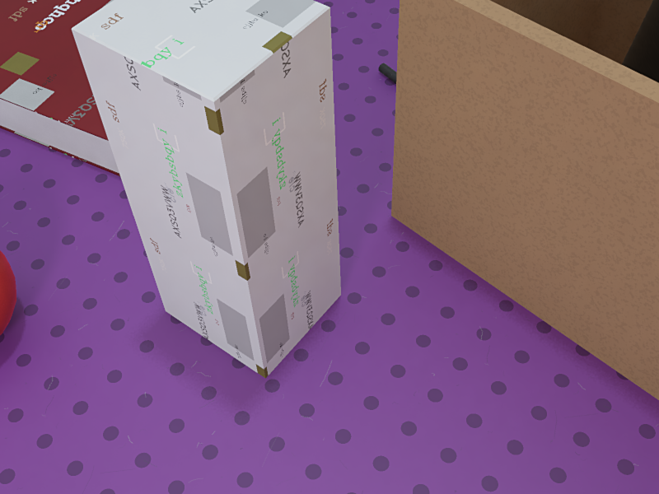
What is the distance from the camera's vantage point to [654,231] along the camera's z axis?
1.167 ft

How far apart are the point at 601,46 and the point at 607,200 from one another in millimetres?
230

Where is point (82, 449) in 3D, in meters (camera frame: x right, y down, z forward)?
(-0.126, 0.103, 0.416)

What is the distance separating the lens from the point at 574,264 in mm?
408

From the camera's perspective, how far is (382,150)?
1.789 ft

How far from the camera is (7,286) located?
434mm

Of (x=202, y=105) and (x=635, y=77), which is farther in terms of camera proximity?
(x=635, y=77)

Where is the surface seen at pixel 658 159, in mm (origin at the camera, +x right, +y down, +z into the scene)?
(134, -36, 331)

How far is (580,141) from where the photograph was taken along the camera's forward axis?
356 millimetres

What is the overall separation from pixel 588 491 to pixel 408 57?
230 millimetres

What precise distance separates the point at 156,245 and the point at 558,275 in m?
0.21

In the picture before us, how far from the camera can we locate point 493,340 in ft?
1.47

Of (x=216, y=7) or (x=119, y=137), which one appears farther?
(x=119, y=137)

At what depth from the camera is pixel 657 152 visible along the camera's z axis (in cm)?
32.9

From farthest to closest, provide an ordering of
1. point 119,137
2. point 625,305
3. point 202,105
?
1. point 625,305
2. point 119,137
3. point 202,105

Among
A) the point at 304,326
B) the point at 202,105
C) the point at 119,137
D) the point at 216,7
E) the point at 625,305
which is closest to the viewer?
the point at 202,105

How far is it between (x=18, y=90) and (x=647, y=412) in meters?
0.44

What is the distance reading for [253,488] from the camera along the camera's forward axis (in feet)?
1.31

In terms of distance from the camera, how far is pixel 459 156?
1.392 feet

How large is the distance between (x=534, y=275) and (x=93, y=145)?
29.1cm

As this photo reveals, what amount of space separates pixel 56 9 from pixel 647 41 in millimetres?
419

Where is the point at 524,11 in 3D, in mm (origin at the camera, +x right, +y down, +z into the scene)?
(111, -135, 465)

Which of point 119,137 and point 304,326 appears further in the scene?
point 304,326
